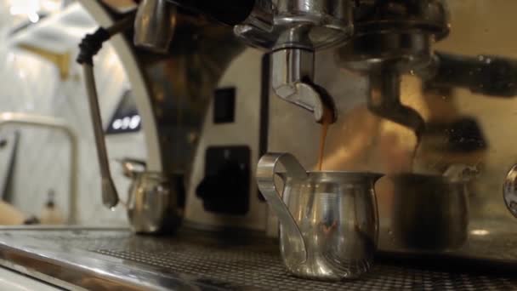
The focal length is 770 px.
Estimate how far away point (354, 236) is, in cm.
44.0
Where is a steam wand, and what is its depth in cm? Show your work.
Position in the image: (87, 64)
Edges: (99, 28), (107, 207)
Size in the image = √((107 − 99)² + (207 − 28)²) = 179 px
Physical size ≈ 14.7 cm
Depth = focal length × physical size ÷ size in the image = 770 × 14.7 ÷ 179 = 63.2 cm
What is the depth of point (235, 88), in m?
0.730
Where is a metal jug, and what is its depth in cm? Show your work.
Position in the image: (322, 218)
Edges: (269, 153), (366, 271)
Size in the image = √((366 − 269)² + (271 − 153)²) = 153 px
Physical size ≈ 8.7 cm
Depth = focal length × physical size ÷ size in the image = 770 × 8.7 ÷ 153 = 43.8 cm
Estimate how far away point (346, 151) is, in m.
0.567
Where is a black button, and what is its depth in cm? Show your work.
Position in the image: (224, 105)
Edges: (223, 122), (226, 88)
Size in the image = √((226 − 223)² + (122 − 88)²) = 34 px
Physical size ≈ 3.4 cm
Depth = focal length × physical size ÷ size in the image = 770 × 3.4 ÷ 34 = 77.0 cm
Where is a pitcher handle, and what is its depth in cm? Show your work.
Position in the image: (278, 202)
Edges: (271, 153), (297, 265)
Size in the image = √((297 − 271)² + (265 − 153)²) = 115 px
Physical size ≈ 6.5 cm
Depth = focal length × physical size ÷ size in the image = 770 × 6.5 ÷ 115 = 43.5 cm
